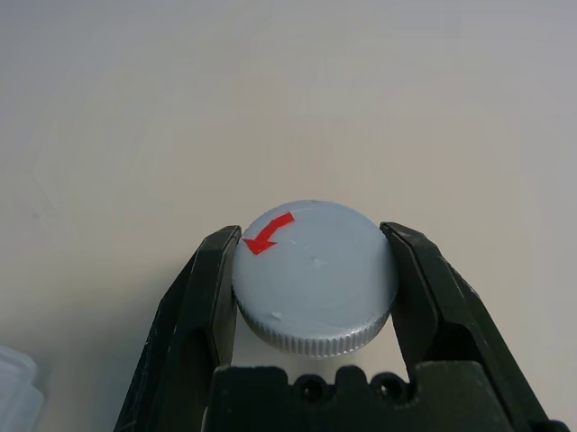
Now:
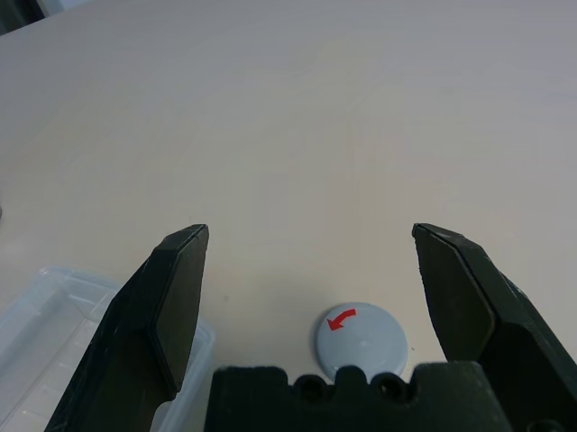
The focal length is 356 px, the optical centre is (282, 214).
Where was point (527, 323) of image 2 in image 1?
on the gripper
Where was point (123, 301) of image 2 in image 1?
on the gripper
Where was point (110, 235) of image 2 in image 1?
out of view
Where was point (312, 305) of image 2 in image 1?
hidden
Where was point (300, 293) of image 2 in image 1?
hidden
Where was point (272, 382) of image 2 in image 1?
on the gripper
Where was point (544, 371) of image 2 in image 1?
on the gripper
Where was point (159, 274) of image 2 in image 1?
on the gripper
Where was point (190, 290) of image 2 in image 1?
on the gripper
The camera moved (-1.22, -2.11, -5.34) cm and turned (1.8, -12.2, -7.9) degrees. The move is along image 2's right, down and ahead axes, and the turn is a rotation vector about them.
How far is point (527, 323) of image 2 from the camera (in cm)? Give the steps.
Match in image 1: it moves with the camera, so can't triangulate
Estimated depth ≈ 7.5 cm
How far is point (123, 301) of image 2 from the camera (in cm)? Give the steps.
Match in image 1: it moves with the camera, so can't triangulate
Estimated depth ≈ 8.9 cm
